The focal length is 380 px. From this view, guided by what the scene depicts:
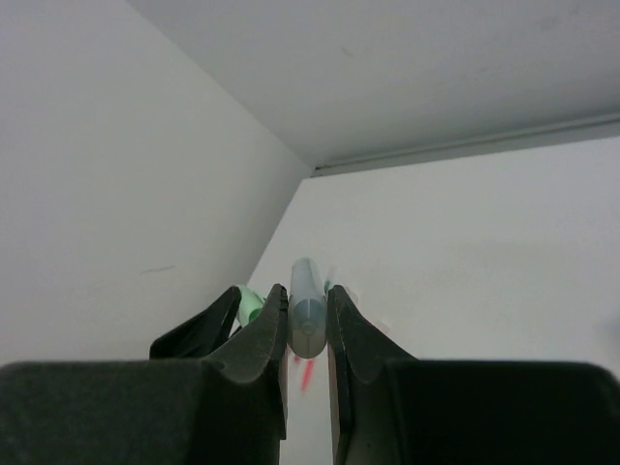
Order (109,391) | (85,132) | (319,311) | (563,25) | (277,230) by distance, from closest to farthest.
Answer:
1. (109,391)
2. (319,311)
3. (563,25)
4. (85,132)
5. (277,230)

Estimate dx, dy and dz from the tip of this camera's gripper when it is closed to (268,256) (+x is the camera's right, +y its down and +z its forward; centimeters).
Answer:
(-10.1, 2.4, 70.5)

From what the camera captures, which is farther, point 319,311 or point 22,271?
point 22,271

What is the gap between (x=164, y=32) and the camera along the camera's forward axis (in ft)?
2.651

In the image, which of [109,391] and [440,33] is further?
[440,33]

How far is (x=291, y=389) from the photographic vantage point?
58.4cm

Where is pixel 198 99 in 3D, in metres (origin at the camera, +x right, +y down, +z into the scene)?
(-0.265, -0.308, 0.860)

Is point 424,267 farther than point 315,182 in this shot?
No

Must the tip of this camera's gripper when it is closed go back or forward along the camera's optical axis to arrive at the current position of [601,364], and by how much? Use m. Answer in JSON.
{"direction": "forward", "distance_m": 0.189}

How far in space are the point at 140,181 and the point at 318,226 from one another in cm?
38.4

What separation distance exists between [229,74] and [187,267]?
44.2 cm

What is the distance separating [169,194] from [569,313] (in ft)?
2.463

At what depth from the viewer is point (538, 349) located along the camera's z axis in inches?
14.95

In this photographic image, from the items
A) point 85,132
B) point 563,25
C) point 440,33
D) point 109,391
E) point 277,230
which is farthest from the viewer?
point 277,230

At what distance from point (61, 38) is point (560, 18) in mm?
807

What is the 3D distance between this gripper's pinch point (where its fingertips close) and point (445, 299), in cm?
37.9

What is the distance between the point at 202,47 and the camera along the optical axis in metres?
0.795

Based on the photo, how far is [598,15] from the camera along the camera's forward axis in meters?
0.410

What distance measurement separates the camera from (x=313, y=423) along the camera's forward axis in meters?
0.521

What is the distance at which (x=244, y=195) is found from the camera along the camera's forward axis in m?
0.942

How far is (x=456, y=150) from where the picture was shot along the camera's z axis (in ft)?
2.122

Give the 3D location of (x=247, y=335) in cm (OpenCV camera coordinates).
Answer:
(-1.7, 2.5, 9.4)

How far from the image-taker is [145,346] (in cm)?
81.6

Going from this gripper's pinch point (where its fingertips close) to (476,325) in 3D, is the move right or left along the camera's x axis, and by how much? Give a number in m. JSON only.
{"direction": "right", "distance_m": 0.188}

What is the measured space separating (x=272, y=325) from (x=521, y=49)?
0.540 m

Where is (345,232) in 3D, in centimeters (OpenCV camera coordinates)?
(5.6, -0.4, 70.6)

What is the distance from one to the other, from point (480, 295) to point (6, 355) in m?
0.792
